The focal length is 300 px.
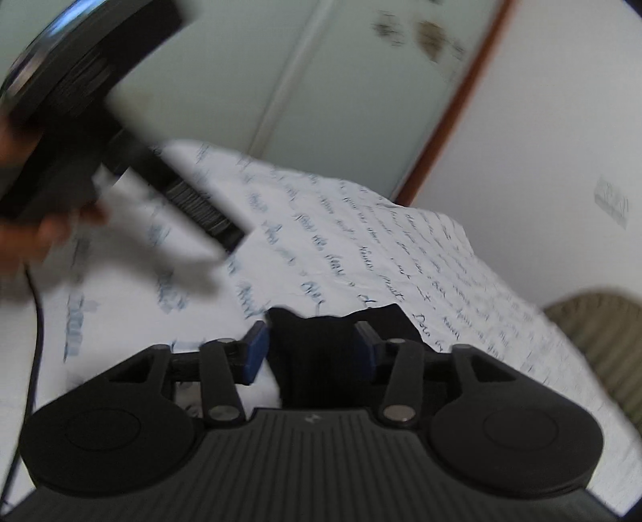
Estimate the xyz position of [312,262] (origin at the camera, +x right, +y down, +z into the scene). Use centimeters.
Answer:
(0.0, 0.8, 30.7)

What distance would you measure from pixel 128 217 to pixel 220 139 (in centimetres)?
50.2

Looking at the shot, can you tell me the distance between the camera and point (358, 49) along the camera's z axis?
2.308 ft

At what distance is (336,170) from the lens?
3.192 feet

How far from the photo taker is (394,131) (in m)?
1.012

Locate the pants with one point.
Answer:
[321, 345]

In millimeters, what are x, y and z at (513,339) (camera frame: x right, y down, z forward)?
(342, 145, 410)

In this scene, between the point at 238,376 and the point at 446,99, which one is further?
the point at 446,99

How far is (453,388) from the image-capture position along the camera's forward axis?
67 mm

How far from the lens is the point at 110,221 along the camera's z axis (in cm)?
20.1

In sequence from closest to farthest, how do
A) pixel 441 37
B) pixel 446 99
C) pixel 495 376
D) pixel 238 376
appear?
pixel 495 376
pixel 238 376
pixel 441 37
pixel 446 99

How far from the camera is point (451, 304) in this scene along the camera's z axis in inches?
15.75

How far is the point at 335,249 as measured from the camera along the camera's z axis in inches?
13.96

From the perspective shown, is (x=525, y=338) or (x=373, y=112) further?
(x=373, y=112)

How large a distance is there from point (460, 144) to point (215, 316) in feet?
4.163

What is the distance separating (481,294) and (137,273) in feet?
1.823

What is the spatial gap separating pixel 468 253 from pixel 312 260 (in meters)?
0.544

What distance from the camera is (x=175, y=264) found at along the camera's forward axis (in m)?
0.204
